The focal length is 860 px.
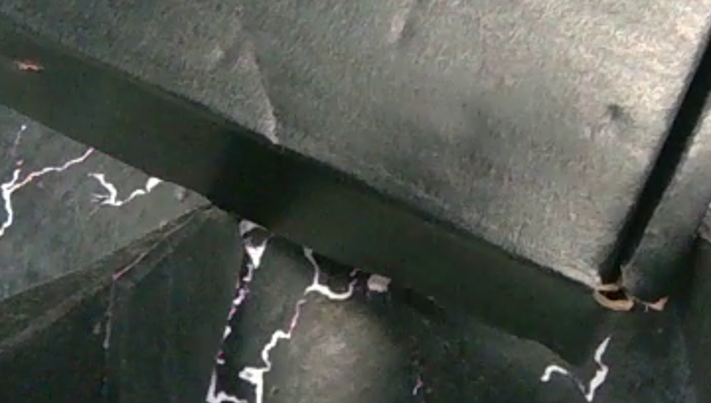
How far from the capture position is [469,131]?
4.84 inches

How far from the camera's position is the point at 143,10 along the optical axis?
130 mm

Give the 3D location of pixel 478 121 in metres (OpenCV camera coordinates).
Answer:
(0.018, -0.012, 0.123)

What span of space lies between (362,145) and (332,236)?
2.5 centimetres

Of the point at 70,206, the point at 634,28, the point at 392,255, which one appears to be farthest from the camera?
the point at 70,206

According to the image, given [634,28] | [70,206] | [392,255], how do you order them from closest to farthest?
[634,28], [392,255], [70,206]

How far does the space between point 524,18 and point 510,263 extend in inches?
1.42

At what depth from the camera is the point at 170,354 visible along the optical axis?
0.129m

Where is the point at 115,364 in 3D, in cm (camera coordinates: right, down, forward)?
(-2.8, 1.9, 11.1)

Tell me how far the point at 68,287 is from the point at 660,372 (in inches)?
3.89

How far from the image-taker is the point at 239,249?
0.160 metres

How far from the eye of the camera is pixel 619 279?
12.2cm

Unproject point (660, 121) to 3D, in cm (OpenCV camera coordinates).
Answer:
(4.4, -1.1, 11.8)

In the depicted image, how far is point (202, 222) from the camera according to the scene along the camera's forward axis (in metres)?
0.143

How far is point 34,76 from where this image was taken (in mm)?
145

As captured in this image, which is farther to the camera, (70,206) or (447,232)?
(70,206)

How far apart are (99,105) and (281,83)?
0.035 metres

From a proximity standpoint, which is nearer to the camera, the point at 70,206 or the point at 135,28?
the point at 135,28

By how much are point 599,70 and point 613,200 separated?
19 mm

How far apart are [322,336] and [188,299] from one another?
0.108 ft

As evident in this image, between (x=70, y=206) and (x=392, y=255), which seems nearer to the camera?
(x=392, y=255)

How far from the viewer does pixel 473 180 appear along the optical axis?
12.3 centimetres

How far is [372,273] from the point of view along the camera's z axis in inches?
6.06
